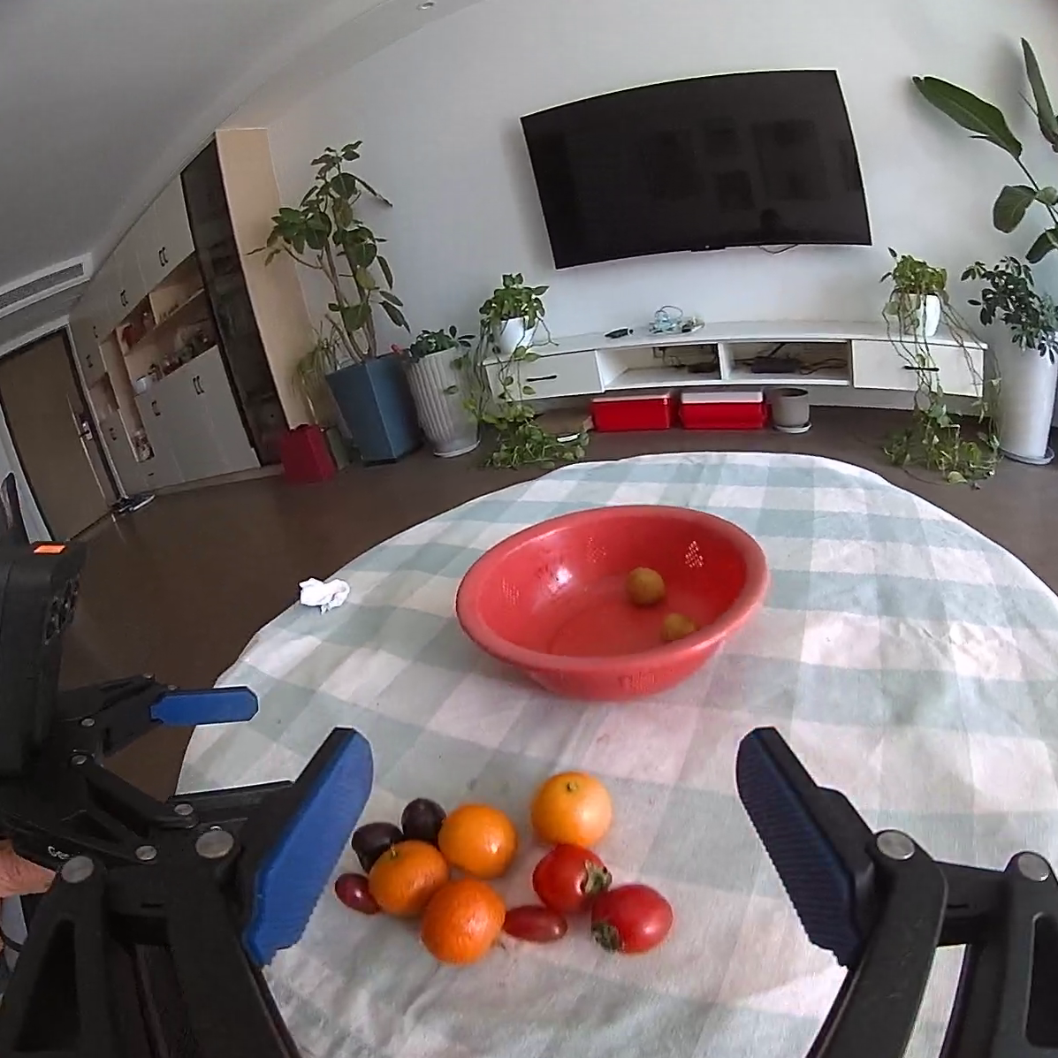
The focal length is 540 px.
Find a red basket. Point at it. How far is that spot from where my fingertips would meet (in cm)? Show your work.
Where the fingertips would meet: pixel (555, 739), depth ≈ 12.9 cm
Red basket: pixel (547, 603), depth ≈ 40.7 cm
Ahead = object depth − fingertip depth = 40.7 − 12.9 = 27.8 cm
Right of the fingertips ≈ -0.4 cm
Down from the fingertips ≈ -2.6 cm
Straight-line distance = √(ahead² + right² + down²) = √(27.8² + (-0.4)² + (-2.6)²) = 27.9 cm
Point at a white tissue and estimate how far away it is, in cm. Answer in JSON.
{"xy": [326, 595], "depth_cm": 47.8}
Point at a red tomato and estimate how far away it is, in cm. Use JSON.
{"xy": [572, 874], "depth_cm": 20.2}
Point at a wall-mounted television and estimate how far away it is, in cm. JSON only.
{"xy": [714, 160], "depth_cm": 155.0}
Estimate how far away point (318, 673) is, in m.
0.403
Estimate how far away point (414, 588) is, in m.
0.481
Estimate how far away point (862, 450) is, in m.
1.681
